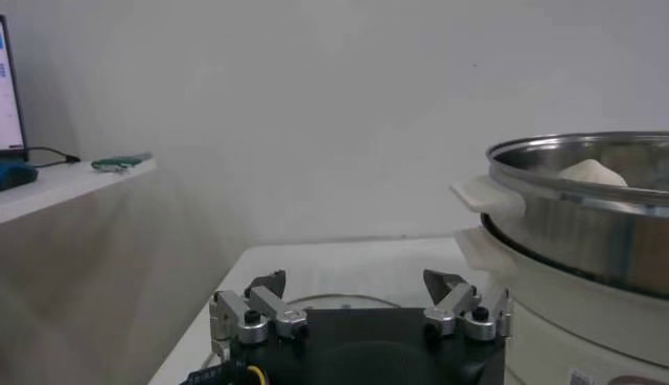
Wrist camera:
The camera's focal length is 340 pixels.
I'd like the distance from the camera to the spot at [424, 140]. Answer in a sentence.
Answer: From where the picture was taken, the spot at [424, 140] is about 25.6 inches away.
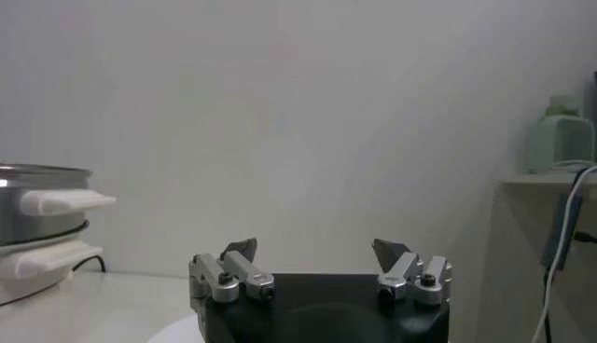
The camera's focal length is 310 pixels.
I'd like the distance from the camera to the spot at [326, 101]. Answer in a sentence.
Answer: From where the picture was taken, the spot at [326, 101] is about 26.3 inches away.
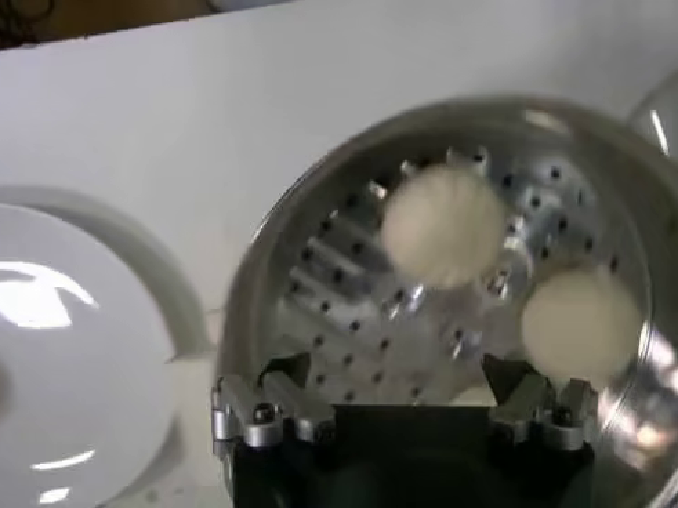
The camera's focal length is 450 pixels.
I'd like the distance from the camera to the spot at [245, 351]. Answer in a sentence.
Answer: From where the picture was taken, the spot at [245, 351] is about 11.0 inches away.
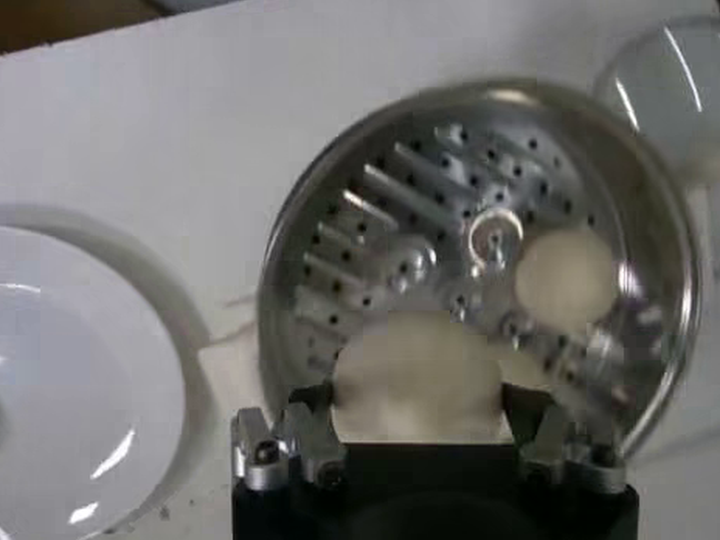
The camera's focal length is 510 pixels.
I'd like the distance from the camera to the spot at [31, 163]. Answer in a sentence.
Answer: From where the picture was taken, the spot at [31, 163] is about 18.0 inches away.
